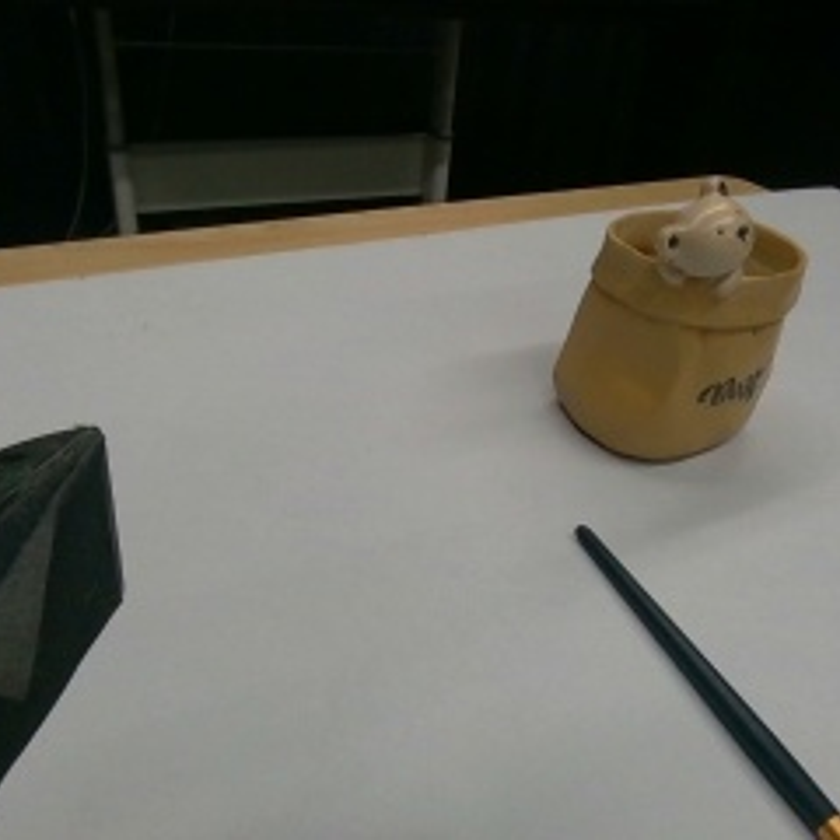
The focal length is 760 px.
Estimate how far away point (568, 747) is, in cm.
19.5
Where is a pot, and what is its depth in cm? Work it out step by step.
Pixel: (677, 344)
Opposite edges: (588, 286), (775, 356)
Span in pixels = sqrt((775 - 588)^2 + (356 - 286)^2) = 200 px
True span ≈ 7.5 cm
Depth = focal length * true span / span in pixels = 760 * 7.5 / 200 = 28.5 cm
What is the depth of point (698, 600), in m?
0.24
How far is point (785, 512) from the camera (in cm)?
28.1
